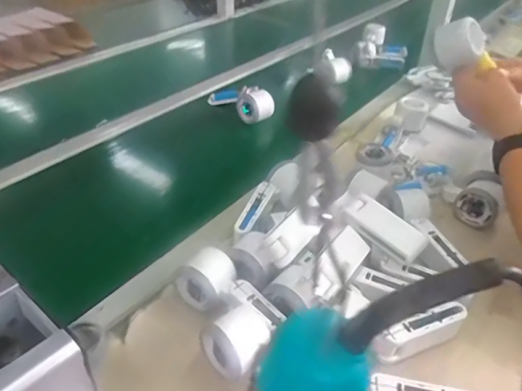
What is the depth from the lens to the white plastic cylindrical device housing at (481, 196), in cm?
64.5
